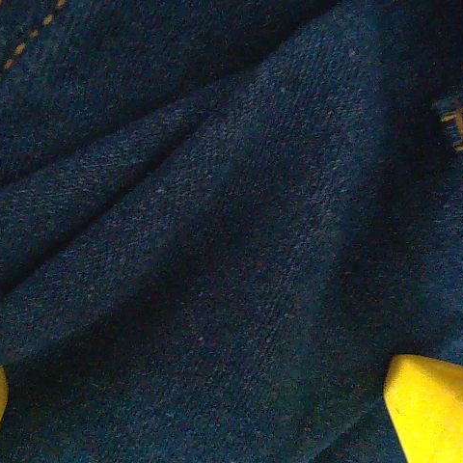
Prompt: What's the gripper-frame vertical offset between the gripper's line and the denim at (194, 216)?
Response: Jog 0.040 m up.

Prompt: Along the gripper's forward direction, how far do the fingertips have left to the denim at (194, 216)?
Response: 0.005 m ahead.

